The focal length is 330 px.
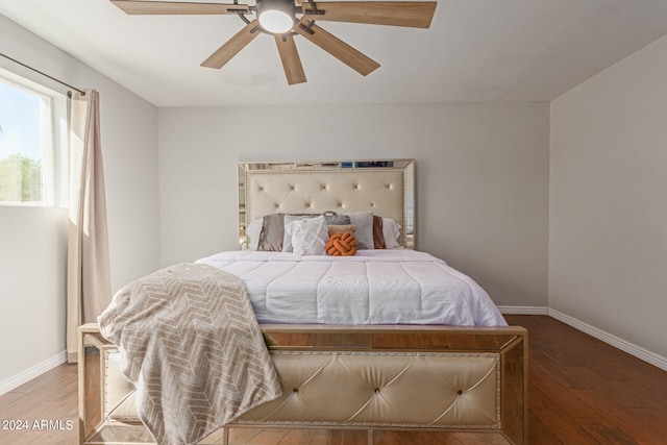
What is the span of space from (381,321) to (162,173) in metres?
3.18

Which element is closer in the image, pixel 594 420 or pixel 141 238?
pixel 594 420

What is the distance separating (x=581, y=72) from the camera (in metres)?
2.80

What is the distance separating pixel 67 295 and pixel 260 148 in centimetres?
212

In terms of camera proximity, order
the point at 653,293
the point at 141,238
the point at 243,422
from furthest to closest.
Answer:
the point at 141,238 > the point at 653,293 > the point at 243,422

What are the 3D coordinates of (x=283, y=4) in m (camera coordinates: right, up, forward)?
(-0.21, 0.91, 1.39)

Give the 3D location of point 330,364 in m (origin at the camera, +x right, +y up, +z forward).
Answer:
(-0.01, -0.60, 1.42)

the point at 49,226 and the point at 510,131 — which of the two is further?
the point at 510,131

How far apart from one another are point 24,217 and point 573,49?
395 centimetres

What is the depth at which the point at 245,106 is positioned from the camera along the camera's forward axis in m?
3.60

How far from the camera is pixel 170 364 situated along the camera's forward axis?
4.45ft

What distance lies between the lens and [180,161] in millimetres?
3648

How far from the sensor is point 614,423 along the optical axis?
166cm

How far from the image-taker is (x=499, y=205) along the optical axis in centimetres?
348

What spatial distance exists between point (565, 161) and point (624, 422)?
7.77 feet

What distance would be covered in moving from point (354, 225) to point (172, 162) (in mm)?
2161

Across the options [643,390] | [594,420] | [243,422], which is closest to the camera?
[243,422]

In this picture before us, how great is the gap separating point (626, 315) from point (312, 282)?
259cm

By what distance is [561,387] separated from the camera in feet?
6.60

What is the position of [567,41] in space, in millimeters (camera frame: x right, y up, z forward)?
(1614, 1251, 2297)

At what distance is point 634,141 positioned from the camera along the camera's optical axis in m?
2.50

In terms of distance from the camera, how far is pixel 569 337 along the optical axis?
2865 mm

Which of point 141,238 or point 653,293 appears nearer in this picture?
point 653,293
